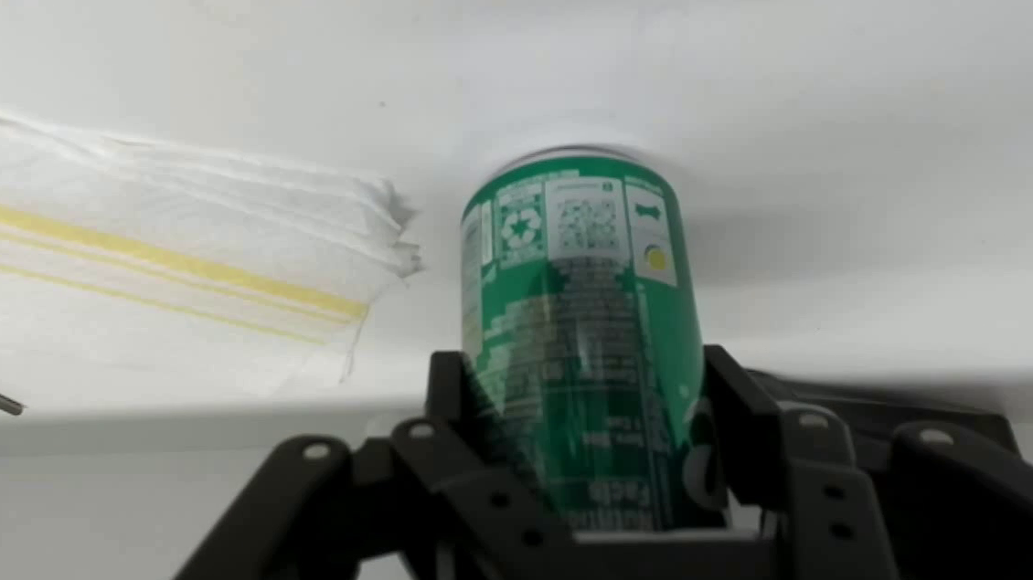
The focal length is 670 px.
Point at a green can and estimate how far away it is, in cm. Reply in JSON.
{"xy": [580, 342], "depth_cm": 13.6}
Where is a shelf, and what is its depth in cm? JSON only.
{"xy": [850, 129], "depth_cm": 15.2}
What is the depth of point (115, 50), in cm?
13.5
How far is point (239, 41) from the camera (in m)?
0.132
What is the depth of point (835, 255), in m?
0.201
